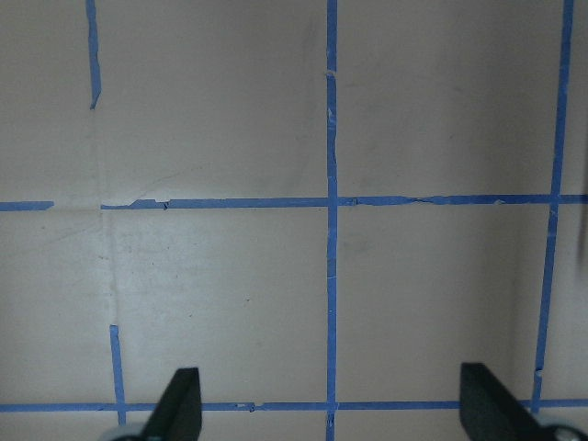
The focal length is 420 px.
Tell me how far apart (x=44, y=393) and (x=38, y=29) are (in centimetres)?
40.5

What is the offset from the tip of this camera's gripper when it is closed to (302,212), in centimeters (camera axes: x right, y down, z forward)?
(-0.7, -6.5, 29.9)

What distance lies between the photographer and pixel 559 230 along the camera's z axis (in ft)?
1.51

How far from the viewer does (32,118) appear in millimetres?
444

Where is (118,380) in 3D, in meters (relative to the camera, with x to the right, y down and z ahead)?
(-0.209, 0.189, 0.492)

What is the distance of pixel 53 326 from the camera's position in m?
0.48

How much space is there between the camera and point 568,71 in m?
0.43

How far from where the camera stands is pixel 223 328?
0.48 metres

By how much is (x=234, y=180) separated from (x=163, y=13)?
181 mm

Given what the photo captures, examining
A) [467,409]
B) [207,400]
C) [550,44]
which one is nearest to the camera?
[467,409]

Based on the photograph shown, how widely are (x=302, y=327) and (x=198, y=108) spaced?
264 millimetres

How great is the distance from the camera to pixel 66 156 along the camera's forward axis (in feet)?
1.48

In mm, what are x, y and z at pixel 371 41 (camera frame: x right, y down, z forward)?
(73, -178, 430)

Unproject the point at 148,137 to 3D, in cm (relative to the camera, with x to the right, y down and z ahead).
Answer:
(-15.9, -8.5, 44.7)

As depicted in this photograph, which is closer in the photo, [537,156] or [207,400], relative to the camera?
[537,156]

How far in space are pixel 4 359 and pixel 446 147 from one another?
0.55 m

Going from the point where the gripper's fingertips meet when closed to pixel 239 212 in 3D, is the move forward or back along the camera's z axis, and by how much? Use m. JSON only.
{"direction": "forward", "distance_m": 0.299}

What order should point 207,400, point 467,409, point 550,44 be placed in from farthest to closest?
point 207,400 > point 550,44 > point 467,409

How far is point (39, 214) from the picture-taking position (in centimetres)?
46.1

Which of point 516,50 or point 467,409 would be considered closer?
point 467,409

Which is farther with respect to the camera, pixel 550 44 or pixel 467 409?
pixel 550 44

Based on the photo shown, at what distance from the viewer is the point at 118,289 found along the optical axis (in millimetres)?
474

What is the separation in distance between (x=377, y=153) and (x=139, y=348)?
34.5cm

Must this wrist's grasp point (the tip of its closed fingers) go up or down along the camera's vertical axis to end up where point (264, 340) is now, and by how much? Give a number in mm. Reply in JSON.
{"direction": "down", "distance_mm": 79}

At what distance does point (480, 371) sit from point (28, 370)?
53.1 centimetres

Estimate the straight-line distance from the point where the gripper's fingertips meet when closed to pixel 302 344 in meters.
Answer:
0.33

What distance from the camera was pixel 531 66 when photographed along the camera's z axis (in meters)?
0.43
